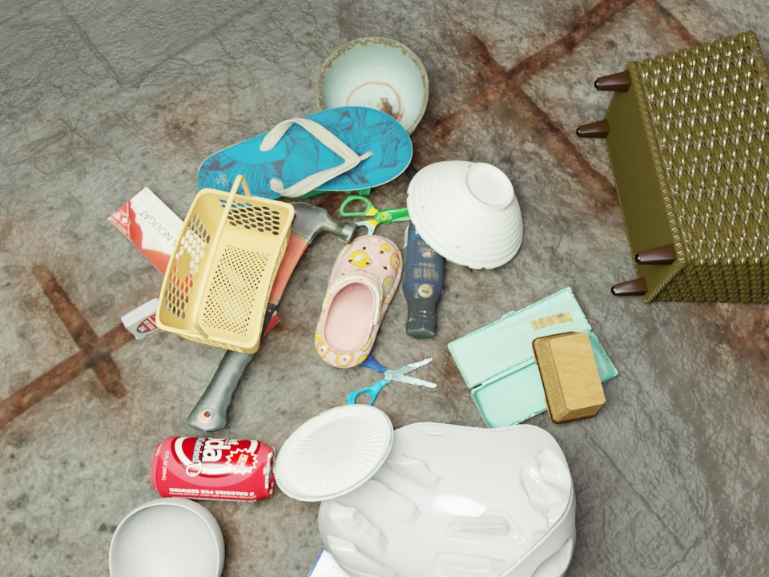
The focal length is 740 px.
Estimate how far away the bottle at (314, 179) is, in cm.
104.3
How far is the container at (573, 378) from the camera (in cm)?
91.9
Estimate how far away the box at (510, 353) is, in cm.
96.7
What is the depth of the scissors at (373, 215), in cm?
104.1
